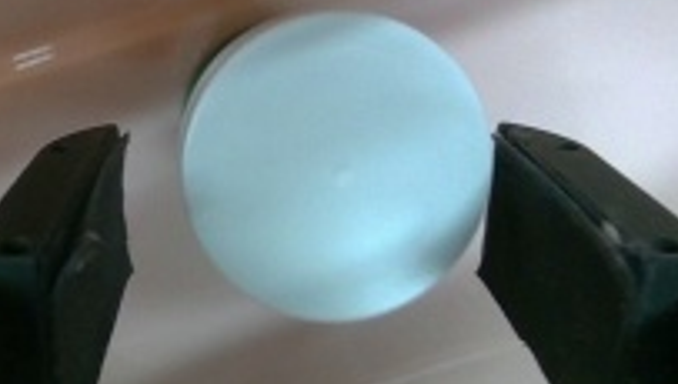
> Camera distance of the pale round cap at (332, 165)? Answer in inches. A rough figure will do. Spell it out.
three inches
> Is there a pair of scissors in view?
No, there are no scissors in view.
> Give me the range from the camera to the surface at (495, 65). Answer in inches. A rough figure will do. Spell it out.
six inches
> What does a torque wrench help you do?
It helps you tighten a bolt to a set torque.
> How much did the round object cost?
I can't tell its price from the photo.
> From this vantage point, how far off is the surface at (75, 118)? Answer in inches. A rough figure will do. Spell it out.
five inches
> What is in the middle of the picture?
A pale blue round lid.
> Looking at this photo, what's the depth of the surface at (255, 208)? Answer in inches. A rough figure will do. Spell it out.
three inches
